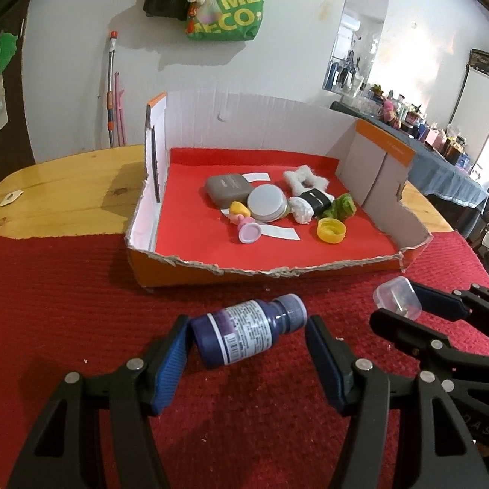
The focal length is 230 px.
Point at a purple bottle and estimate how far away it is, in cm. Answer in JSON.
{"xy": [234, 333], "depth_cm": 10.0}
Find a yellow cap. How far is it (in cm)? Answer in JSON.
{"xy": [331, 230], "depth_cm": 23.6}
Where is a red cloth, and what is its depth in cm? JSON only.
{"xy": [226, 420], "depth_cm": 11.5}
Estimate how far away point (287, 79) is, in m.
0.95
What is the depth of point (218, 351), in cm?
9.5
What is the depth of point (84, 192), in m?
0.24
